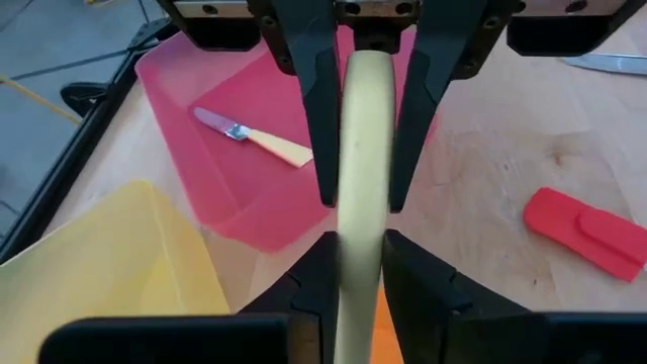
How much farther from the camera is the spot at (463, 159) than the spot at (599, 195)? Give it in centimetres.
~4.1 cm.
Along the viewing direction, how far away is the spot at (81, 144)? Give it in centimetres.
~37.8 cm.
Give me the range from the camera to the spot at (392, 66). Give it in centimetres.
~10.9 cm.
does the camera sit more than 30 cm from the spot at (241, 73)
Yes.
How far is the spot at (463, 159) from the spot at (392, 66)? Give it in centimetres.
~15.2 cm.
Answer this for the image: the spot at (346, 157) closer to the camera than the spot at (400, 80)?
Yes.
Measure the spot at (81, 144) to the spot at (400, 80), straight line. Give it in centimetres.
~36.5 cm.
If you measured straight from the spot at (599, 195) to the spot at (346, 157) with a ruler, what would you get? Give it in centimetres.
~18.6 cm.
